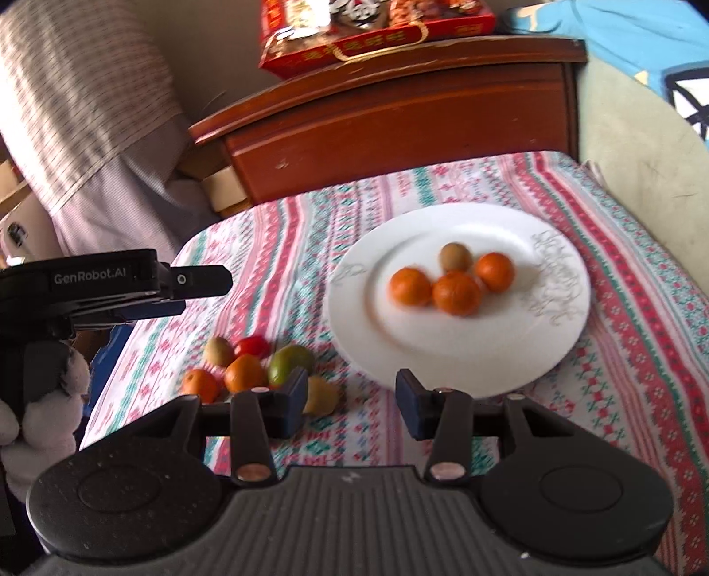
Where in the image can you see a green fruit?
(290, 363)

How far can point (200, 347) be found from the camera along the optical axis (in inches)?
11.39

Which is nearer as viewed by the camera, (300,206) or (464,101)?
(464,101)

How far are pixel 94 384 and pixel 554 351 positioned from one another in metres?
0.624

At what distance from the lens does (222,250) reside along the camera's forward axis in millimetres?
419

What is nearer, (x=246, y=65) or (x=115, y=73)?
(x=115, y=73)

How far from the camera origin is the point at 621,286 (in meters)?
0.188

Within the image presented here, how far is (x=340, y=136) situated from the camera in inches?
14.07

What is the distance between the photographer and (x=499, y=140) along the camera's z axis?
0.336m

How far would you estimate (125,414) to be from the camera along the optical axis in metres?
0.255

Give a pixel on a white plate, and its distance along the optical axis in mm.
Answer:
[443, 349], 210 mm

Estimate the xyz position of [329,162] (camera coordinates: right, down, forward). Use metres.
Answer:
(-0.025, -0.168, 0.383)

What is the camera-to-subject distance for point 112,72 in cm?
37.1

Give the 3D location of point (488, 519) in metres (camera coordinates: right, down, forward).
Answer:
(0.023, 0.037, 0.043)

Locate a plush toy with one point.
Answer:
(44, 421)

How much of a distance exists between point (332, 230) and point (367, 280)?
11.2 centimetres

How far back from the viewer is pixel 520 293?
22.0 cm

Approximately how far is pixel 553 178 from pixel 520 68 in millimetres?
134

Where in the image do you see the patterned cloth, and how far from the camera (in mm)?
(620, 354), 159 mm

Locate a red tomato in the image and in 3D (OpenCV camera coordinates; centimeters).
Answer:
(252, 346), at (-7.7, 3.8, 25.4)

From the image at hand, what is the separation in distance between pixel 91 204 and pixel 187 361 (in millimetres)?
442

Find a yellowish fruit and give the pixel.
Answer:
(321, 394)
